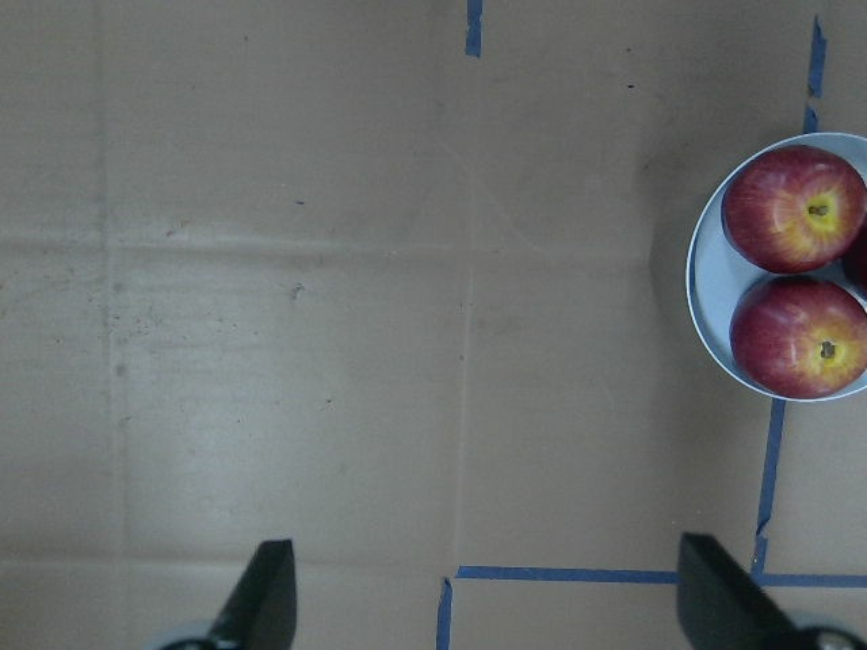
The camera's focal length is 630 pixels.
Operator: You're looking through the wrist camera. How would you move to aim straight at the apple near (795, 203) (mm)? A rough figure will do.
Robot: right 196 / up 108
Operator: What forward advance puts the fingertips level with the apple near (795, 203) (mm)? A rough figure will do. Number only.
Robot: 221
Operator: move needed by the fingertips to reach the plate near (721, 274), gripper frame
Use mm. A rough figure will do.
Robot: right 182 / up 65 / forward 284
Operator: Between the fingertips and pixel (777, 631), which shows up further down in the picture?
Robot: pixel (777, 631)
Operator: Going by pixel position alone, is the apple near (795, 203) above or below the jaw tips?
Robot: above
